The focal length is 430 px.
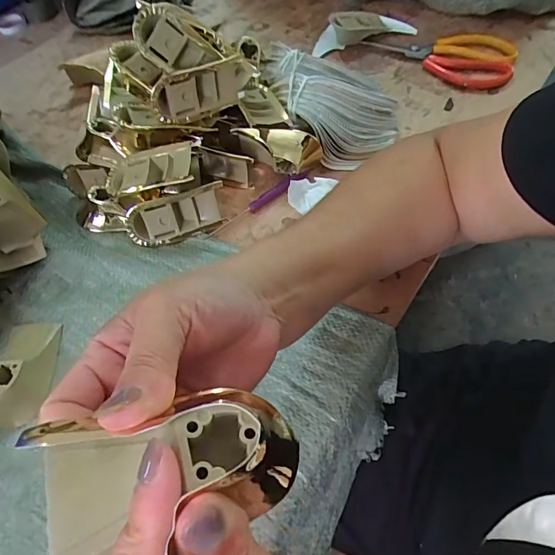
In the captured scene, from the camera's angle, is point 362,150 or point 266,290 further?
point 362,150

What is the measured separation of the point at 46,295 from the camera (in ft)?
1.252

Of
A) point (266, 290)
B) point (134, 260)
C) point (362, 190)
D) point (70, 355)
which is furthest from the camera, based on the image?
point (134, 260)

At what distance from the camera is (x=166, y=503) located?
12.5 cm

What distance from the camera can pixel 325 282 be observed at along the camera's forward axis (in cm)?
25.9

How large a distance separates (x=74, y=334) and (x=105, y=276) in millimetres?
58

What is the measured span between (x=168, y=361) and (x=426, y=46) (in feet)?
1.874

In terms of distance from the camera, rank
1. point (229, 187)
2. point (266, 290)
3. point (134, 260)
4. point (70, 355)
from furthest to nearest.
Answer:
point (229, 187) → point (134, 260) → point (70, 355) → point (266, 290)

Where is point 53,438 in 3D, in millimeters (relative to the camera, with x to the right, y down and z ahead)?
(-78, 56, 148)

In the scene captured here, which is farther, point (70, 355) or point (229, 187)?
point (229, 187)

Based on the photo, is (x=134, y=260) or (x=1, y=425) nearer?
(x=1, y=425)

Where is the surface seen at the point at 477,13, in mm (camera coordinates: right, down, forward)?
(278, -367, 591)

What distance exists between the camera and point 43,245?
39.4 centimetres

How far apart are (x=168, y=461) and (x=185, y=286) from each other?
0.081 meters

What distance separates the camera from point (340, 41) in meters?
0.579

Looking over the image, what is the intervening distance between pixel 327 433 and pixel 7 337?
0.279 m

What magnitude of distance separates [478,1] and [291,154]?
0.396 metres

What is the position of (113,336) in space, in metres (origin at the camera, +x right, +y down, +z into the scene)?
(-0.074, 0.027, 0.192)

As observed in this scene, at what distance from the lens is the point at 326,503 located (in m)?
0.335

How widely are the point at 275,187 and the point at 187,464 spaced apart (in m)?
0.331

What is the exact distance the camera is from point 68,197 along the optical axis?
0.442 m

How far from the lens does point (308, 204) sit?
41.0 cm

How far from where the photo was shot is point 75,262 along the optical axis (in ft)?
1.286
